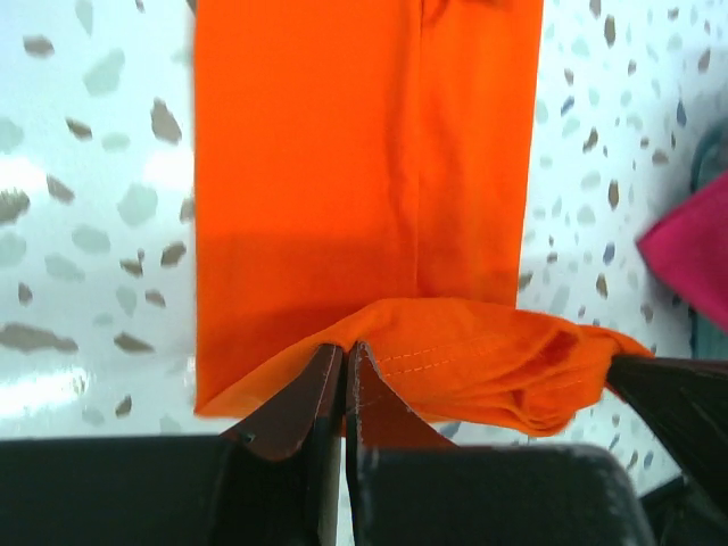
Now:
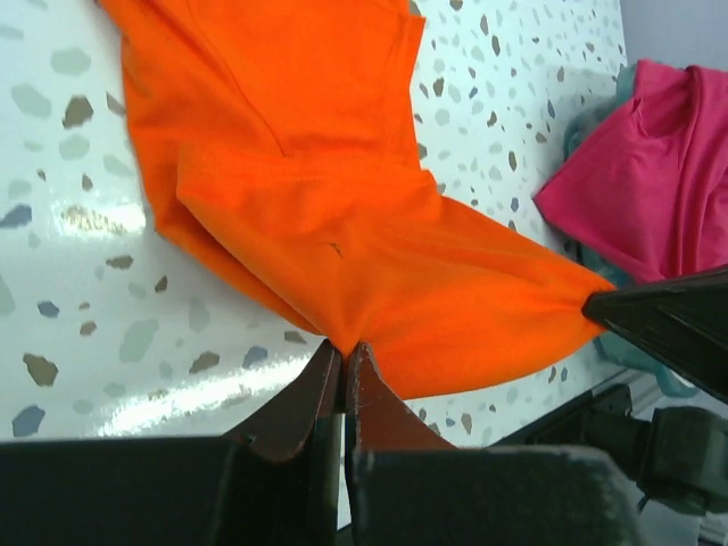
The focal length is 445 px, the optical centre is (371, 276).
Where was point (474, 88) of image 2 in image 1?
[570, 98]
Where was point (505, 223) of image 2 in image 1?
[592, 280]
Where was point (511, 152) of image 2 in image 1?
[613, 184]
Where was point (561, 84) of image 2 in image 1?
[702, 76]
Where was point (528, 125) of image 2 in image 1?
[643, 142]
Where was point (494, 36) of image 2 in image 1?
[609, 18]
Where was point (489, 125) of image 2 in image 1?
[586, 150]
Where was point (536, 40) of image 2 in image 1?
[673, 13]
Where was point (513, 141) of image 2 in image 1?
[618, 167]
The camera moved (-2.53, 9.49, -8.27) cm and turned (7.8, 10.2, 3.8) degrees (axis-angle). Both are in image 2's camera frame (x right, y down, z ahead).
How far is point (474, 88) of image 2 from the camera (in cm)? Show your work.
In image 1: (570, 98)
Lens distortion: small
With the camera's turn undone = (570, 98) rotated by (-7.8, -10.2, -3.8) degrees = (466, 164)
Disparity in y = 164 - 88 = 76 px
Pixels from centre = 164 - 276 = -112 px
Depth = (focal length * move down - pixels from centre * move ahead) / disparity = (445 * 9.49 - (-112) * (-8.27)) / 76 = (4223.05 - 926.24) / 76 = 3296.81 / 76 = 43.4 cm
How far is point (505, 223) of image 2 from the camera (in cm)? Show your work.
In image 1: (592, 280)
Lens distortion: small
With the camera's turn undone = (592, 280) rotated by (-7.8, -10.2, -3.8) degrees = (503, 327)
Disparity in y = 327 - 223 = 104 px
Pixels from centre = 327 - 276 = 51 px
Depth = (focal length * move down - pixels from centre * move ahead) / disparity = (445 * 9.49 - 51 * (-8.27)) / 104 = (4223.05 - (-421.77)) / 104 = 4644.82 / 104 = 44.7 cm
